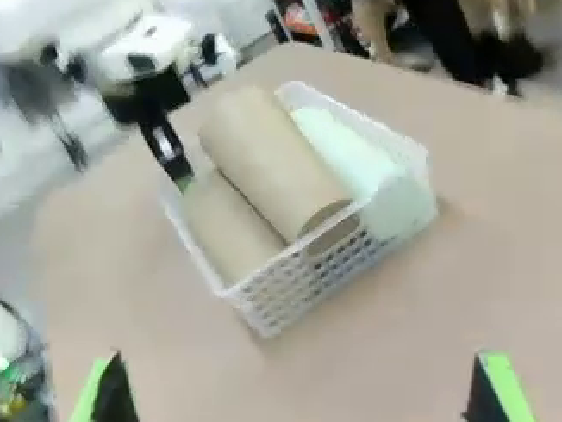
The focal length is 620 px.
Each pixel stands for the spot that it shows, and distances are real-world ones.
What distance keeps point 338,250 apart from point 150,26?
295mm

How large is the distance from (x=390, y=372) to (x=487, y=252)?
13.1 cm

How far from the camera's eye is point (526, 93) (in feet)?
7.464

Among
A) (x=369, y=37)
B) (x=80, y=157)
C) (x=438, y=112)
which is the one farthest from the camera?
(x=80, y=157)

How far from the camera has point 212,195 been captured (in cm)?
58.7

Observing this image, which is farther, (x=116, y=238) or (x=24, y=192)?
(x=24, y=192)

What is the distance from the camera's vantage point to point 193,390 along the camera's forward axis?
0.524 metres

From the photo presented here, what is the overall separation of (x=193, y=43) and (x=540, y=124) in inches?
14.36

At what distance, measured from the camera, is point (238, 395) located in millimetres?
493

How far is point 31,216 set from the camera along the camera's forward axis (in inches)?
144.64

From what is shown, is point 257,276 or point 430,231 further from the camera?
point 430,231

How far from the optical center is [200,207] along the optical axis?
1.925 feet

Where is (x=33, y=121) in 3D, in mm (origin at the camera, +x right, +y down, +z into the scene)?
(-1651, -585, 3914)

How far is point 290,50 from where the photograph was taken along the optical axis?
1147mm

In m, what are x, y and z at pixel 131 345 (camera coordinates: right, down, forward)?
(-0.152, 0.138, 0.618)

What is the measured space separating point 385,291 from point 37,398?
0.616 m

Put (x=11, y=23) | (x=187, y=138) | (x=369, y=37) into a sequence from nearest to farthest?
(x=11, y=23) < (x=187, y=138) < (x=369, y=37)

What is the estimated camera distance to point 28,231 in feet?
11.458

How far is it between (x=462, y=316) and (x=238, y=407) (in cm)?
18.9

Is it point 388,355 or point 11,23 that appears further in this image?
point 11,23

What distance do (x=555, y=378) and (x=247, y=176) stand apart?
0.969ft

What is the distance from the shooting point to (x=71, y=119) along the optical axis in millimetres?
4002

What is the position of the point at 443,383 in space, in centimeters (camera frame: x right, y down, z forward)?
(11.1, 11.9, 40.8)
